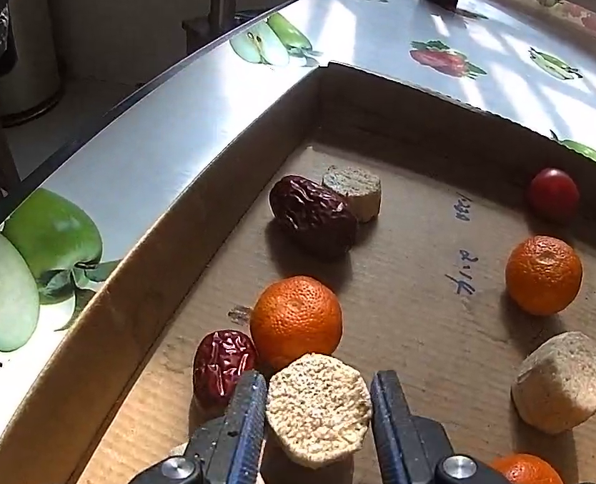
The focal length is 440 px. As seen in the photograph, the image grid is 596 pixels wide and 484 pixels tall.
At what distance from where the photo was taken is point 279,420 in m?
0.10

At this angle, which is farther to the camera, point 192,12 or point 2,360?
point 192,12

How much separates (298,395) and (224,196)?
0.10 m

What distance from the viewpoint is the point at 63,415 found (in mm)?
110

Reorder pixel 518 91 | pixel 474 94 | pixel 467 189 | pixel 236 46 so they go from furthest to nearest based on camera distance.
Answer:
pixel 518 91 > pixel 474 94 > pixel 236 46 > pixel 467 189

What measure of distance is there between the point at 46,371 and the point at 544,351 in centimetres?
15.9

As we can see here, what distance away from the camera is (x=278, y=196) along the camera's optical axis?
0.610 ft

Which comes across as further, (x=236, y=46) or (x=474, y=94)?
(x=474, y=94)

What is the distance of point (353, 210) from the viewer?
195 mm

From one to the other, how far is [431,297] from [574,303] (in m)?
0.08

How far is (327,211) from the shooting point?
17.3cm

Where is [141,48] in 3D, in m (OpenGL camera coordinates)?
(-0.620, 0.769, -1.543)

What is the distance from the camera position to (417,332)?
16.5cm

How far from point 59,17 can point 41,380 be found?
6.522 feet

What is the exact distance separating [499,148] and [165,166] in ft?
0.60

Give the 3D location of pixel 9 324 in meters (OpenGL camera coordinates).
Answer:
(-0.111, -0.030, -0.140)

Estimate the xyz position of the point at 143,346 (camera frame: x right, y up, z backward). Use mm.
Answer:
(-55, -36, -146)

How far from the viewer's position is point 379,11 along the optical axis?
0.46 metres

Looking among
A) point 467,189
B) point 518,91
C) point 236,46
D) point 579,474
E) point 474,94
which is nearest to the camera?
point 579,474

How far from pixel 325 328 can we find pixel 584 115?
0.38 meters

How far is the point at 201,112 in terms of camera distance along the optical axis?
23.7 centimetres

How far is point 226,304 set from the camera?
6.59 inches
